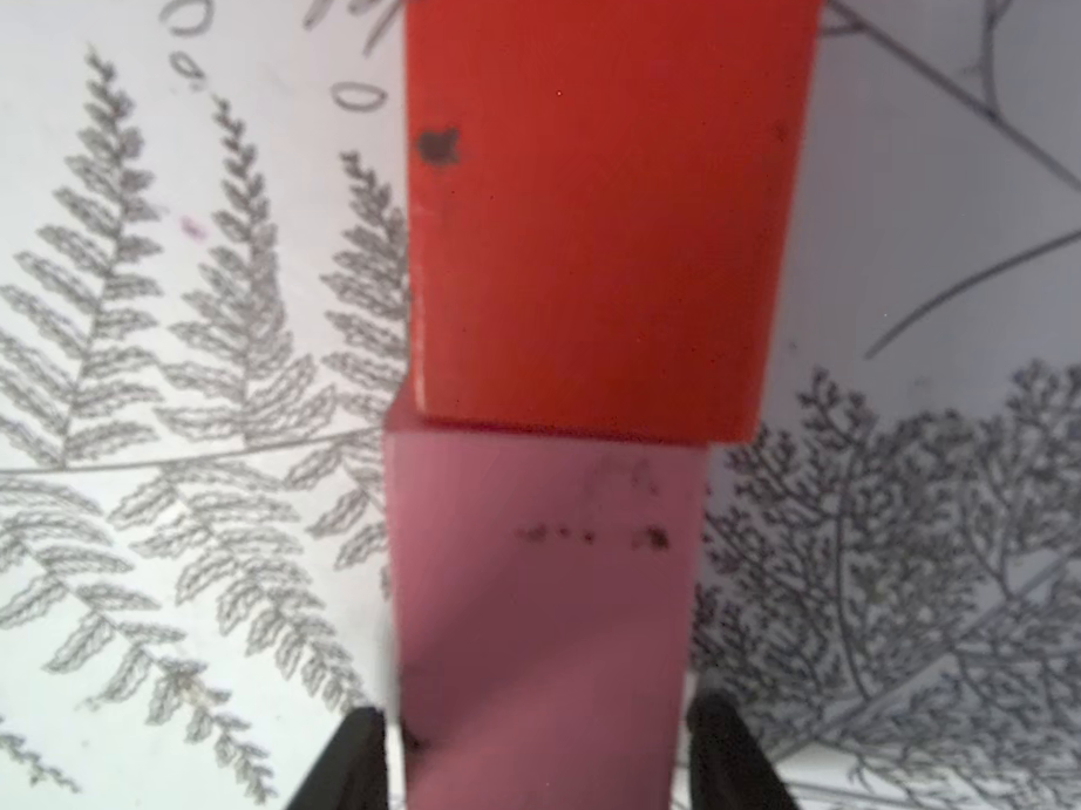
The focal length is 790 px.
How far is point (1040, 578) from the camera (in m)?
0.09
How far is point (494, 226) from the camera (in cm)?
6.3
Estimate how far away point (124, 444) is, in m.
0.10
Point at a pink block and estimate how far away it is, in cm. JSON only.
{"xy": [543, 566], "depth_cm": 7.4}
